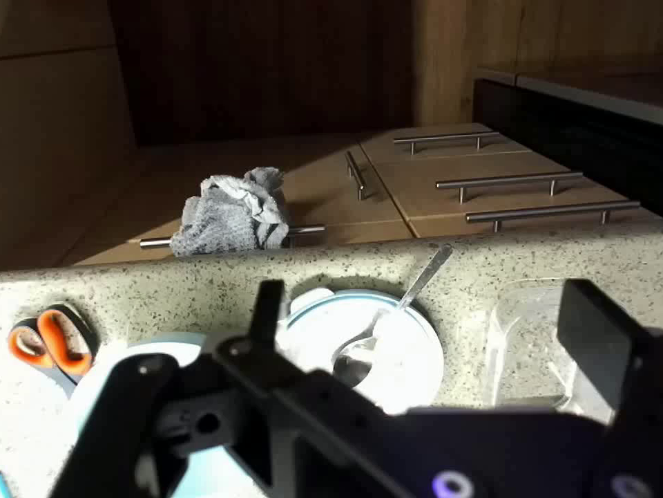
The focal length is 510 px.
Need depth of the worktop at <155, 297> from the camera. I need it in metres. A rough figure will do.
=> 0.49
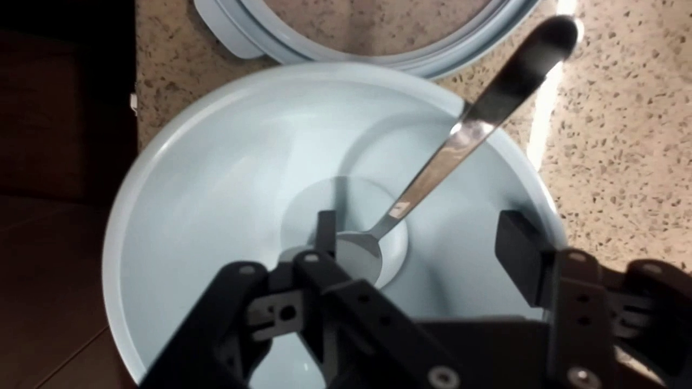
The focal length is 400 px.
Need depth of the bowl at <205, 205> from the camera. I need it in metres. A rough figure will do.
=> 0.19
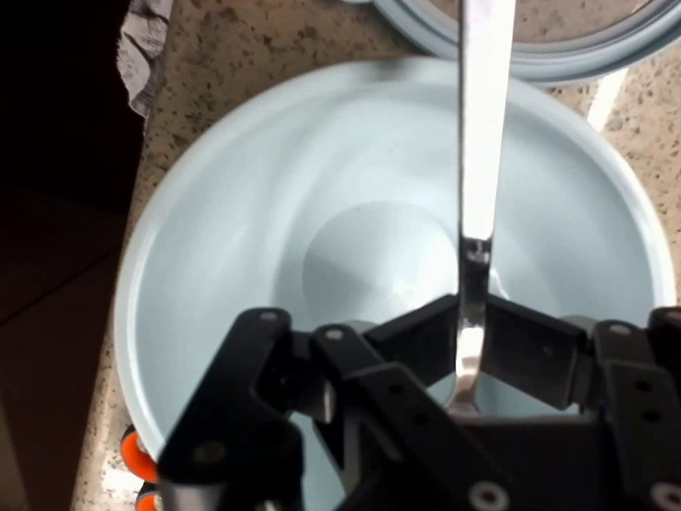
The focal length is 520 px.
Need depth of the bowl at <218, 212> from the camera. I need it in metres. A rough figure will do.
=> 0.18
